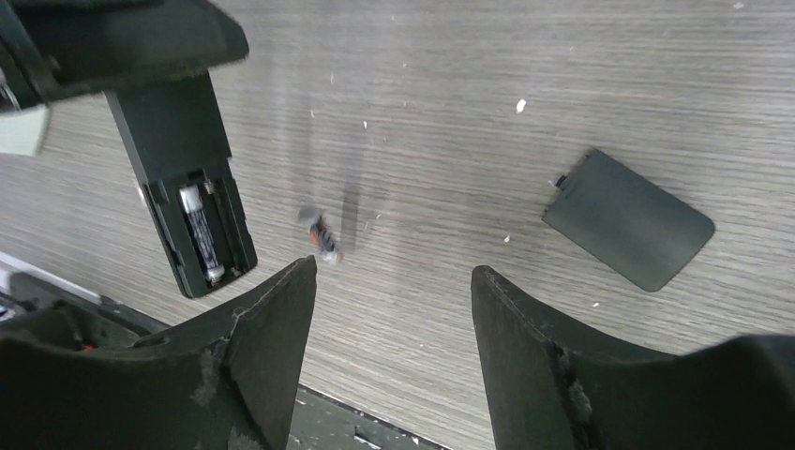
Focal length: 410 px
Tell me if the small dark battery lid would slide into a 2 inches opening without touching the sides. Yep
